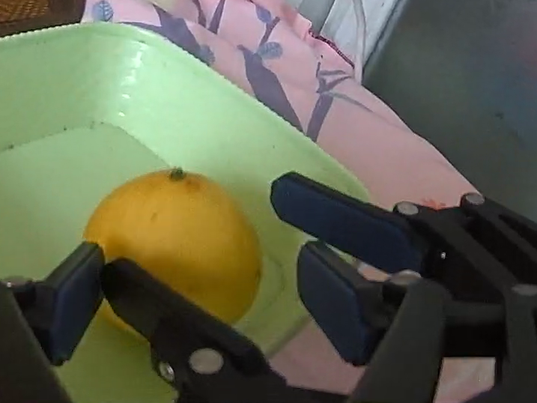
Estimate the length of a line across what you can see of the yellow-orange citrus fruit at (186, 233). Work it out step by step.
Actual size ≈ 5.8 cm
Edge pixels: (110, 193), (262, 274)
Size in the image = √((262 − 110)² + (274 − 193)²) = 172 px
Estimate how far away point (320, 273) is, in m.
0.128
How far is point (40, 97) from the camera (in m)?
0.264
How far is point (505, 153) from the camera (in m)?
0.436
